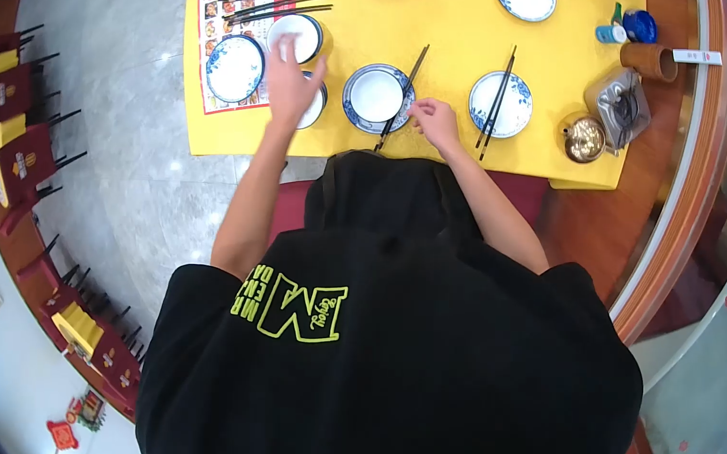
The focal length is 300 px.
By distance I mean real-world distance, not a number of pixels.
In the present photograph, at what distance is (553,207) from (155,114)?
7.783 ft

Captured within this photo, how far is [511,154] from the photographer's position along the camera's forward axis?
0.656 meters

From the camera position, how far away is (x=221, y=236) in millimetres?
391

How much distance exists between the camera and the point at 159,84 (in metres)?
1.407

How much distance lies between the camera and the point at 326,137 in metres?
0.695

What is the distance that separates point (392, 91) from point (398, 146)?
0.483 ft

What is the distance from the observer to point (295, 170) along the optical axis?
5.020ft

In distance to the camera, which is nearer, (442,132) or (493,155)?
(442,132)

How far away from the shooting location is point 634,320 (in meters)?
0.531

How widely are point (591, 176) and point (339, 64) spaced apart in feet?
2.501

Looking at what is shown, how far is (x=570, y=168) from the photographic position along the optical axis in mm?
655

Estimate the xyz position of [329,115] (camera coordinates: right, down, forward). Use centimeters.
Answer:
(-8.4, -26.5, 66.6)

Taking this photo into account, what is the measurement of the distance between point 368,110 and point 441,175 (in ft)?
0.707

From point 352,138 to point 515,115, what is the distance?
398 millimetres

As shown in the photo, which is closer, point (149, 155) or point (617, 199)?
point (617, 199)

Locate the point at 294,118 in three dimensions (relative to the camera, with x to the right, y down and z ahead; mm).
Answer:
(-112, -171, 437)

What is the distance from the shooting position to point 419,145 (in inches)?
26.31

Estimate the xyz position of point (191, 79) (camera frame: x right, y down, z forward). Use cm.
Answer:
(-48.9, -39.6, 64.0)

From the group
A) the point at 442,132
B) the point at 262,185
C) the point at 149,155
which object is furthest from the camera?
the point at 149,155

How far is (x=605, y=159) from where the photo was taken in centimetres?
62.5

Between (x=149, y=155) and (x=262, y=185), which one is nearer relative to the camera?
(x=262, y=185)

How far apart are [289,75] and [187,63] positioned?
0.476 meters

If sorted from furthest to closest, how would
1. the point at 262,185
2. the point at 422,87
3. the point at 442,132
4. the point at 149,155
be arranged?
the point at 149,155 → the point at 422,87 → the point at 442,132 → the point at 262,185
